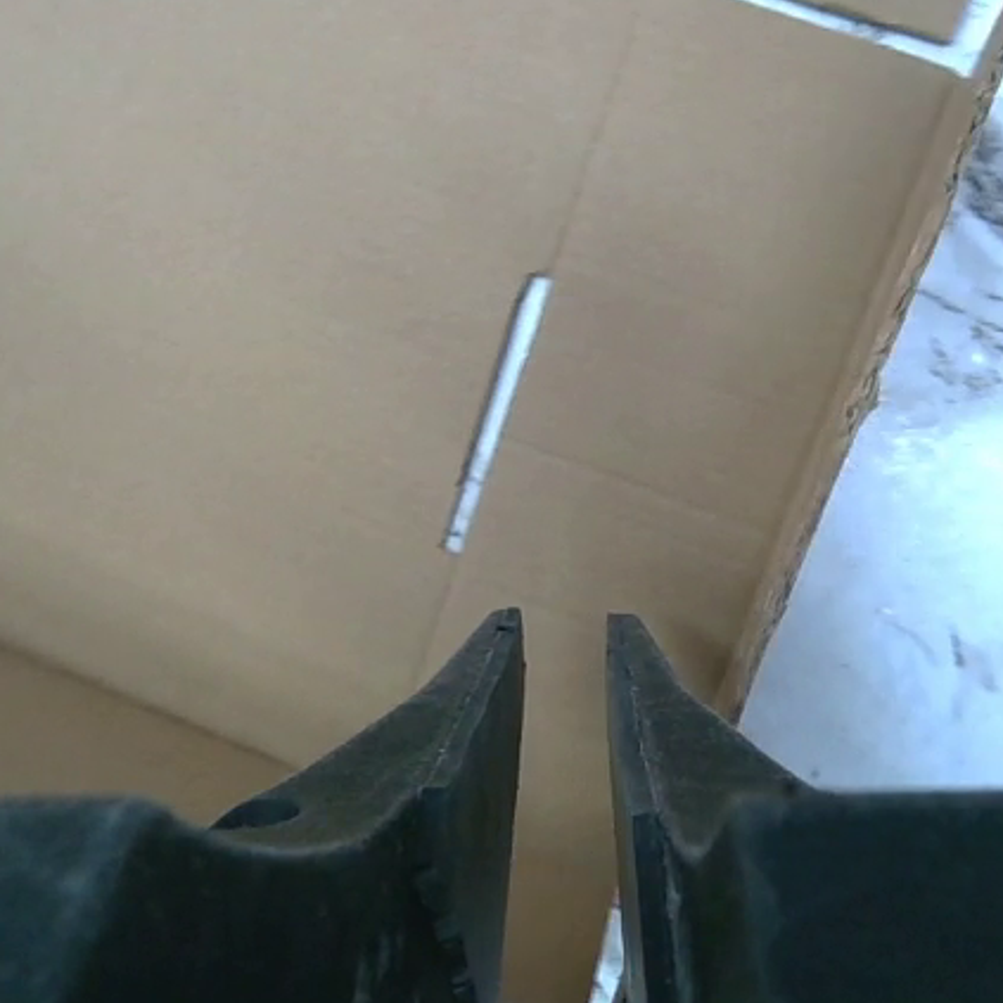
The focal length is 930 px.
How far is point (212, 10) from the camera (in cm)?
18.5
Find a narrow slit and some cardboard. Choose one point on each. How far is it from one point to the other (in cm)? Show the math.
Narrow slit: pixel (537, 290), depth ≈ 18.3 cm
Cardboard: pixel (195, 226), depth ≈ 19.1 cm
Offset across the image ≈ 7.3 cm
Depth offset = 19.1 − 18.3 = 0.8 cm
Total distance = √(offset across the image² + depth offset²) = √(7.3² + 0.8²) = 7.3 cm
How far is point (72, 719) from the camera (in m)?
0.203
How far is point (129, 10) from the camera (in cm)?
18.8
